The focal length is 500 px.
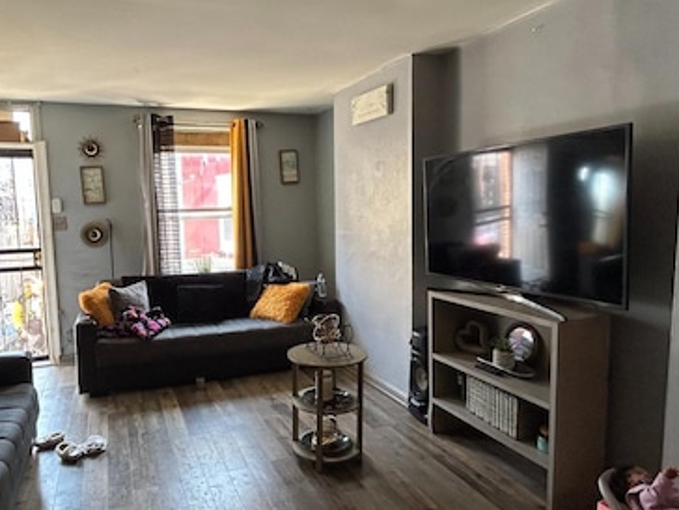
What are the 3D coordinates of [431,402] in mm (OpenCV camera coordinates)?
(516, 860, 2983)

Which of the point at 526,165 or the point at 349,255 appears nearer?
the point at 526,165

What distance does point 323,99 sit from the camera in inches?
176

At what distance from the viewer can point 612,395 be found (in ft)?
7.75

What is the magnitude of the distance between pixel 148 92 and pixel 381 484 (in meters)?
3.26

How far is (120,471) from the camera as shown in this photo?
8.03 ft

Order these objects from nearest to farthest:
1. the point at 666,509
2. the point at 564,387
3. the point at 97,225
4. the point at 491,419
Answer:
the point at 666,509 < the point at 564,387 < the point at 491,419 < the point at 97,225

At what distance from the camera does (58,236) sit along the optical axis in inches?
167

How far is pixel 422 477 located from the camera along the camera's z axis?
8.22 feet

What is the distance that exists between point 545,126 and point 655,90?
53 cm

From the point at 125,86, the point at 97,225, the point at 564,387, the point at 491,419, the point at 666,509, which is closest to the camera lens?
the point at 666,509

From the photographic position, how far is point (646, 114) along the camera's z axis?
2208 millimetres

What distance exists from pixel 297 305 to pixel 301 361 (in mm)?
1646

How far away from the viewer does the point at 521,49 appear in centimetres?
274

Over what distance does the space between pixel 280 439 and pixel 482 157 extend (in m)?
1.88

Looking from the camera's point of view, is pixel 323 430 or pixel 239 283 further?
pixel 239 283

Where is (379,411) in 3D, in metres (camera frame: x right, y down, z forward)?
(0.24, 1.03, 3.31)

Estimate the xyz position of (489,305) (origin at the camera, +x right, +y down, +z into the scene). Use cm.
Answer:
(71, 25, 255)

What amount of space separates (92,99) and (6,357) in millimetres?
2436

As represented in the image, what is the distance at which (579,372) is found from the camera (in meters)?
2.25

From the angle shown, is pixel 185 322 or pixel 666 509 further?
pixel 185 322

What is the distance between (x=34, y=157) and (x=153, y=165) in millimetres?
995

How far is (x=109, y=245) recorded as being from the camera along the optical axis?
14.6 ft
